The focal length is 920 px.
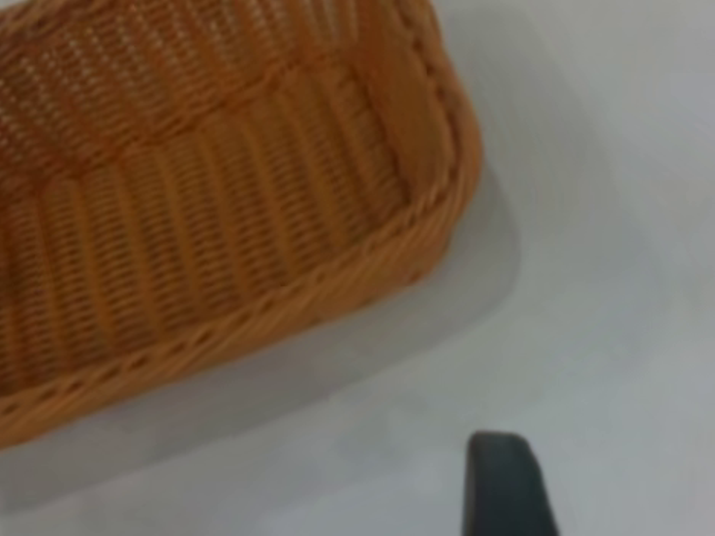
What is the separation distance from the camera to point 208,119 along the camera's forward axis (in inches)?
16.52

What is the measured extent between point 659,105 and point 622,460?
149 millimetres

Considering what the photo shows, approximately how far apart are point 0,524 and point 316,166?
204 millimetres

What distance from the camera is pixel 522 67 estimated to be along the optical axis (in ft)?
1.368

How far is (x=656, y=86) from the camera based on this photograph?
396mm

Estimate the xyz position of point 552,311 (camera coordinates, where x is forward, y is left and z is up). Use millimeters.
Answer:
(370, -77, -17)

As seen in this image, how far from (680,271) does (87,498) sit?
10.08 inches

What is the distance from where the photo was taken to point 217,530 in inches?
14.51

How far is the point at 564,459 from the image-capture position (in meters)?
0.346

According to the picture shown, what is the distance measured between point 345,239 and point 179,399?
10.0 centimetres

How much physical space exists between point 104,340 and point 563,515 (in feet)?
0.644

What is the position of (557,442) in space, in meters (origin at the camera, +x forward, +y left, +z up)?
(0.349, -0.074, -0.065)

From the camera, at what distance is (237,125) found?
0.416 m

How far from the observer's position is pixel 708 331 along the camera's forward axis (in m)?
0.352

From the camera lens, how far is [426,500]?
1.158 ft

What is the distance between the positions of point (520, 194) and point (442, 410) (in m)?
0.098

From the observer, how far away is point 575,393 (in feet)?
1.163

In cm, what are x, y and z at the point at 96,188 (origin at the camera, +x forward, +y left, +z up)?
(42.2, 12.0, 3.7)
